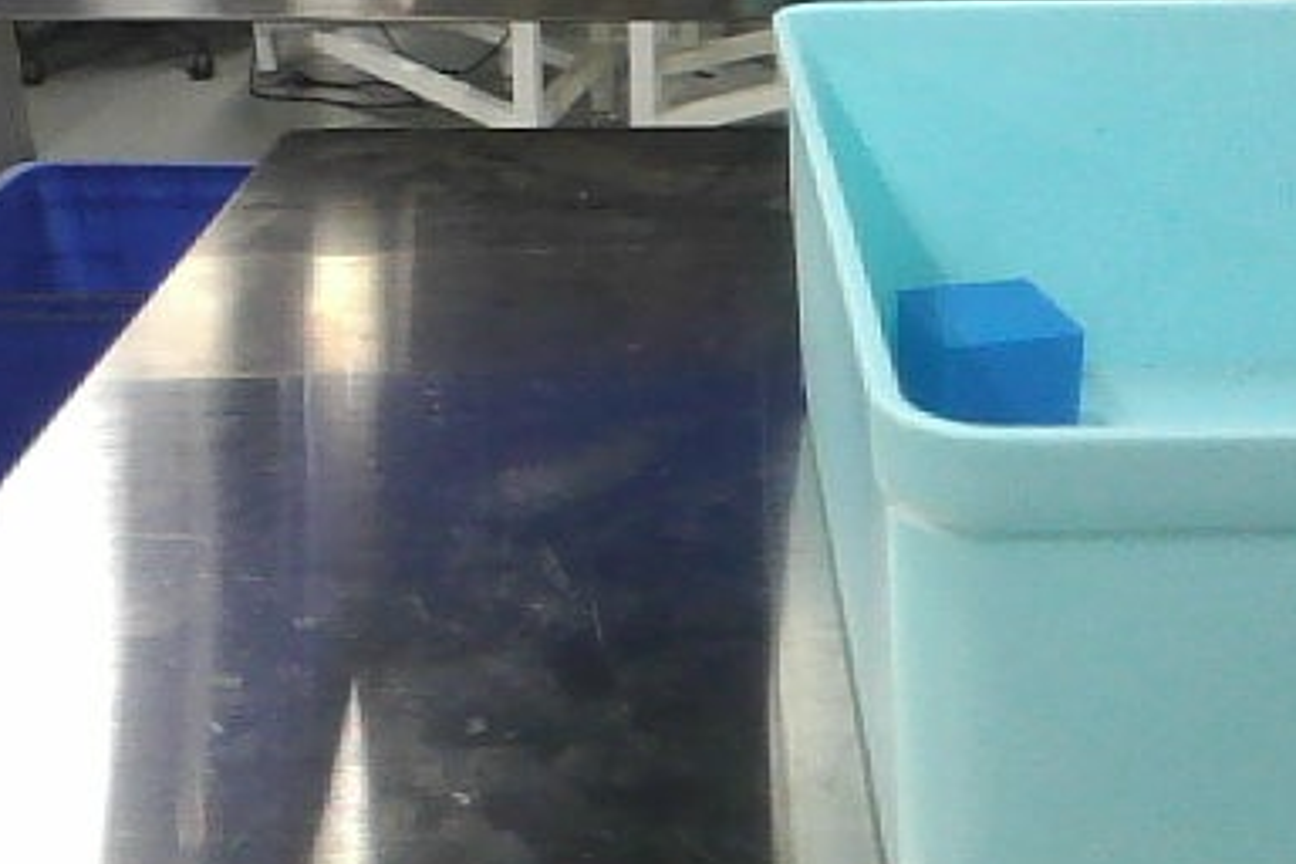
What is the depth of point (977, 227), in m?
0.43
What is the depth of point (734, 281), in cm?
69.4
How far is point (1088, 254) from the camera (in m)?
0.43
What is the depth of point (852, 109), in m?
0.42
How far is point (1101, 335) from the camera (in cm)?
43.9
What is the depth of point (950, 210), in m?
0.43
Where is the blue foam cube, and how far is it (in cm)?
(1007, 349), 38.2 cm
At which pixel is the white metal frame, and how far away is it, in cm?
(518, 72), 288.5 cm
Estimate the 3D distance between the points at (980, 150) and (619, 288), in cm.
29.1
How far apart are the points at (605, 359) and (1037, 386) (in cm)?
34.3
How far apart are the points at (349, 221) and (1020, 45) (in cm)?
26.5
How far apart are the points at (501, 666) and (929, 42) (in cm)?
19.1
